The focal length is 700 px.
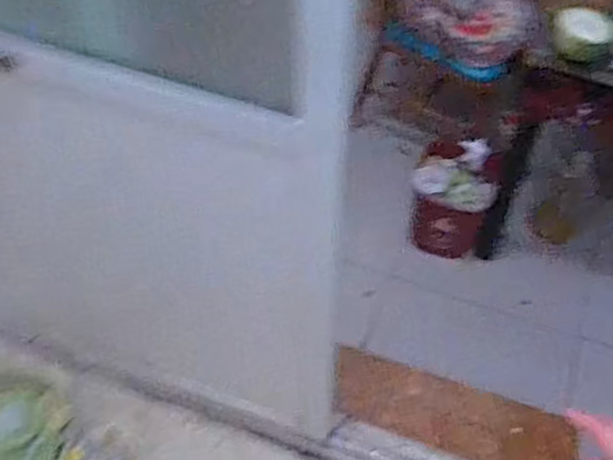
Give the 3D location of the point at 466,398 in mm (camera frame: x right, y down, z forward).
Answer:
(342, 360, 1488)

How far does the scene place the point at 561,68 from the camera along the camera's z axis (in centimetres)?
150.9

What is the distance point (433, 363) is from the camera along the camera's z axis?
1.917 metres

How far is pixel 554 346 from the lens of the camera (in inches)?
73.42

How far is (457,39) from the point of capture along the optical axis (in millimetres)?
1787

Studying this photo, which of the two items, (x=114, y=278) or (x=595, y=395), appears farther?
(x=595, y=395)

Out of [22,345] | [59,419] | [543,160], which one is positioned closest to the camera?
[59,419]

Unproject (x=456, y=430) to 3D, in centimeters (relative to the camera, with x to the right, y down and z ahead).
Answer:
(32.0, 42.9, 149.0)

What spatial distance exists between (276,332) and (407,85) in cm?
84.4

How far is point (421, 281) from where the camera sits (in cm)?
192.7

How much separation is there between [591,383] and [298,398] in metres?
0.910

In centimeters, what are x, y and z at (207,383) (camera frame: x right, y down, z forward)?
(-19.2, 30.0, 138.7)

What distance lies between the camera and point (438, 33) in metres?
1.807

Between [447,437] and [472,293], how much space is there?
52.4 cm

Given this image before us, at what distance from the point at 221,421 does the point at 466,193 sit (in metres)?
0.866

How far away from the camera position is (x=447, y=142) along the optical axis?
71.39 inches

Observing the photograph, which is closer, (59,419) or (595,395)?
(59,419)

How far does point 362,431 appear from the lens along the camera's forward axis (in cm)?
134.3

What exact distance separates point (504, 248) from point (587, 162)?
31.4cm

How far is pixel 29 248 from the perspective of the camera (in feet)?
4.796

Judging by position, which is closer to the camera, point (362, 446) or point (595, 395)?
point (362, 446)

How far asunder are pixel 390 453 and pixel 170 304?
1.723 feet

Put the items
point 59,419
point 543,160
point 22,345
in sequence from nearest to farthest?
point 59,419 → point 22,345 → point 543,160
